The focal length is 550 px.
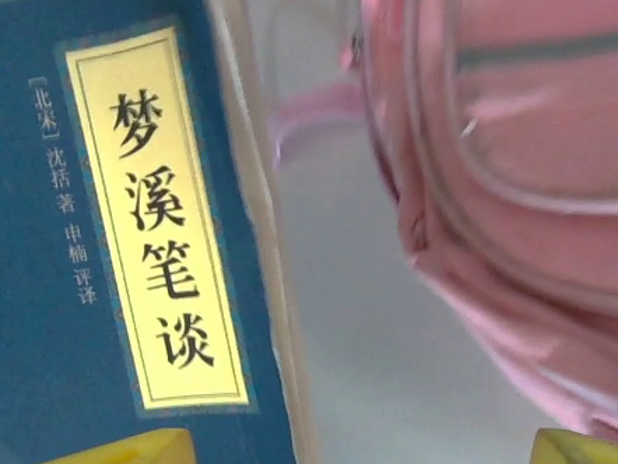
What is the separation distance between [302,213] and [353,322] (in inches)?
2.68

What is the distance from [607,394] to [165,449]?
4.72 inches

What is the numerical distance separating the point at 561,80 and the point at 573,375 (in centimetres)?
8.6

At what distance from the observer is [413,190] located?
0.208m

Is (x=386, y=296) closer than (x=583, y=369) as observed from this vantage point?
No

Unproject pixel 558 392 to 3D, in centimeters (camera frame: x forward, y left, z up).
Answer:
(15.3, -7.3, -4.7)

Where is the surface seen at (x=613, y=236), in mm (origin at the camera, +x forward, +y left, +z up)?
(153, -89, -1)

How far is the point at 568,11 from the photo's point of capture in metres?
0.163

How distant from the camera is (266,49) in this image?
1.115ft

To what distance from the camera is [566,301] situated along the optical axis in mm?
160

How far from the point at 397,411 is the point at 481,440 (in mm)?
41

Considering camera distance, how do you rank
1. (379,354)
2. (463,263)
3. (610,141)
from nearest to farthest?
(610,141), (463,263), (379,354)

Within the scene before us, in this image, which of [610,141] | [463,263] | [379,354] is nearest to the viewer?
[610,141]

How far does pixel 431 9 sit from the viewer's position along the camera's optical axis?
20.6cm

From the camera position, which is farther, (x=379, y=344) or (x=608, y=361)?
(x=379, y=344)

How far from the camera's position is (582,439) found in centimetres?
8.0

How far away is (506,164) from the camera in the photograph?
0.537 ft

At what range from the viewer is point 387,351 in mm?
258

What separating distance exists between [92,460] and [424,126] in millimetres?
165

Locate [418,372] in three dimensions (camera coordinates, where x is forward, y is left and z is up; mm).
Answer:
(247, -51, -65)

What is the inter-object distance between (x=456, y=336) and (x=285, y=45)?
7.79 inches

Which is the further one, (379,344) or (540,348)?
(379,344)

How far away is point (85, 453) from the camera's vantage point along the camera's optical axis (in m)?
0.082
